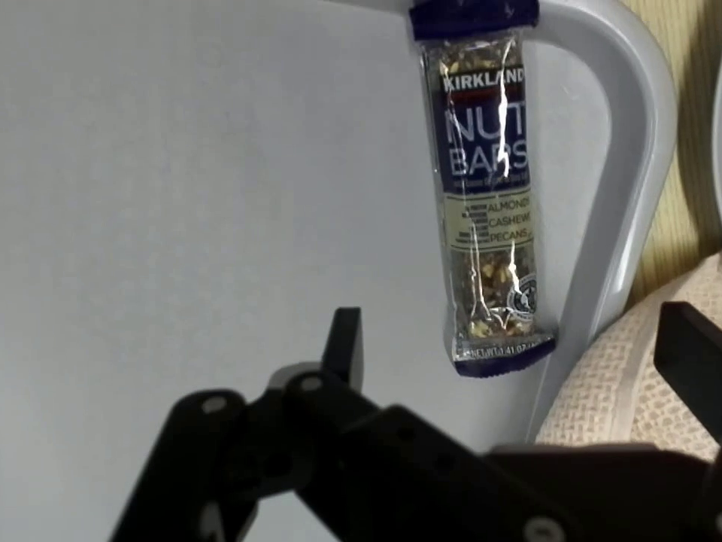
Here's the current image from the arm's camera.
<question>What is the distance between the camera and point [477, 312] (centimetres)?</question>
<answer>23.1</answer>
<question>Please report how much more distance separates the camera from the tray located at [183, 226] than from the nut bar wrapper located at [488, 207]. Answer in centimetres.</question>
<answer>3.3</answer>
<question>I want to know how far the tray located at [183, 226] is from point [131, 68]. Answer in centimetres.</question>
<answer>6.5</answer>
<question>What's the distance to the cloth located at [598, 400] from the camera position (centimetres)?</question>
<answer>21.1</answer>
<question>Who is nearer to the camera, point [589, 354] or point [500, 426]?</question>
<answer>point [589, 354]</answer>
